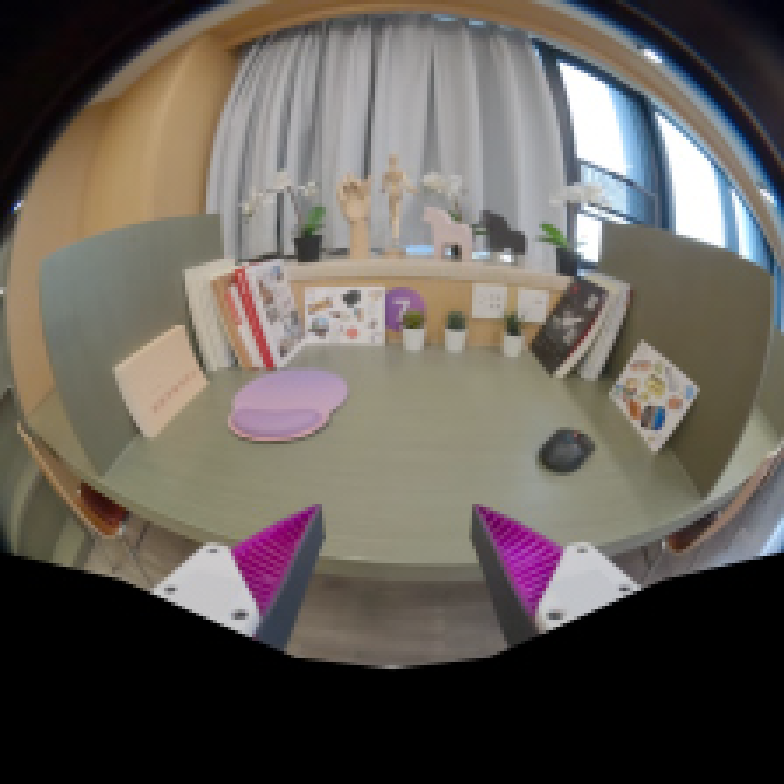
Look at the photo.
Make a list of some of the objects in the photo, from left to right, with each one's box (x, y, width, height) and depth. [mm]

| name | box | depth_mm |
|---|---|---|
| beige notebook | [116, 326, 90, 112] | 483 |
| book | [182, 259, 52, 112] | 613 |
| book | [210, 273, 52, 98] | 600 |
| purple mouse pad | [228, 368, 118, 73] | 534 |
| book | [234, 259, 70, 112] | 642 |
| white orchid plant | [238, 172, 88, 66] | 739 |
| book | [304, 287, 81, 59] | 769 |
| wooden mannequin figure | [336, 175, 35, 84] | 675 |
| wooden mannequin figure | [382, 154, 34, 102] | 748 |
| small potted plant | [402, 312, 22, 38] | 731 |
| white orchid plant | [420, 172, 49, 52] | 728 |
| pink horse figurine | [424, 206, 48, 53] | 732 |
| small potted plant | [444, 312, 25, 42] | 721 |
| small potted plant | [504, 312, 21, 45] | 712 |
| book | [532, 276, 77, 102] | 613 |
| black computer mouse | [539, 430, 56, 42] | 381 |
| white orchid plant | [539, 182, 70, 70] | 510 |
| book | [578, 273, 52, 109] | 602 |

